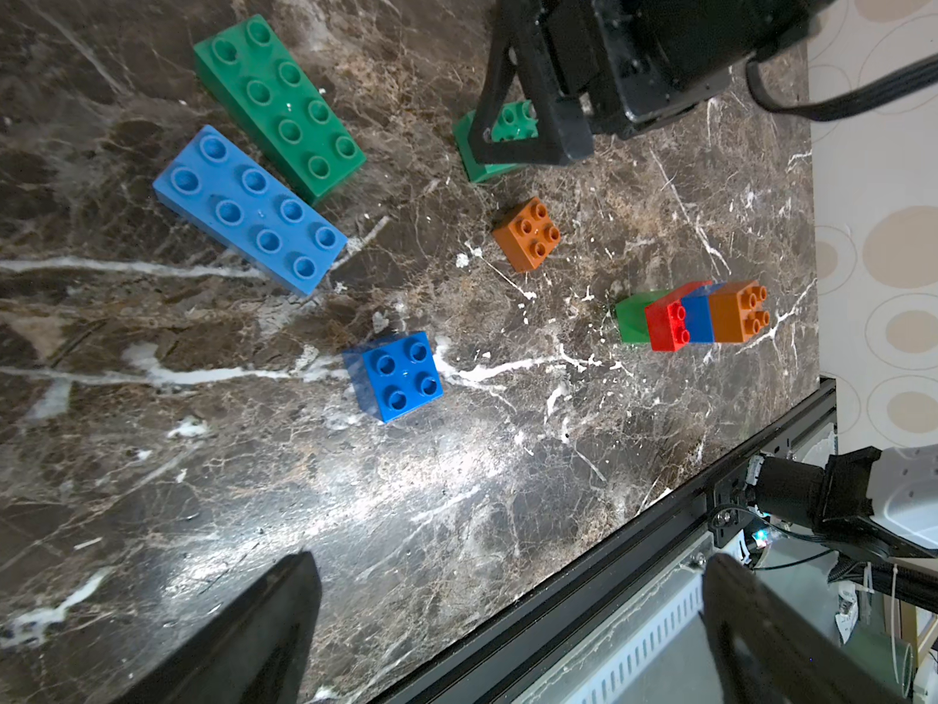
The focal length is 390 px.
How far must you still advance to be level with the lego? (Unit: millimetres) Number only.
95

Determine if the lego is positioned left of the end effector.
yes

